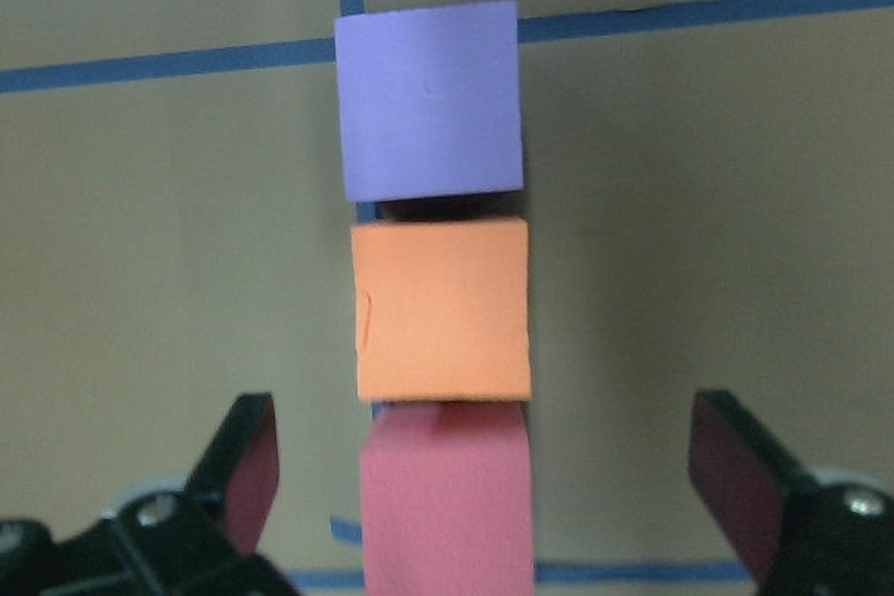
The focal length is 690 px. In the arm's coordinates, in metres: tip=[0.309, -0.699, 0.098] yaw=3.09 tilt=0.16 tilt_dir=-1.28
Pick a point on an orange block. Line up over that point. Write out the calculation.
Orange block: at (442, 284)
Where the gripper would land: (484, 355)
Offset right in the image ≈ -0.012 m
Offset up in the image ≈ 0.021 m
Image right, in the arm's axes = (cos(yaw), sin(yaw)) = (cos(3.09), sin(3.09)) = (-0.999, 0.052)
Image up, in the arm's axes = (-sin(yaw), cos(yaw)) = (-0.052, -0.999)
Move = offset right * image right + offset up * image up = -0.012 * (-0.999, 0.052) + 0.021 * (-0.052, -0.999) = (0.011, -0.022) m
New position = tip + move = (0.309, -0.699) + (0.011, -0.022) = (0.320, -0.721) m
Distance to move = sqrt(0.011^2 + (-0.022)^2) = 0.025 m
Lined up to begin with (within 0.02 m)? 0.025 >= 0.02, so no
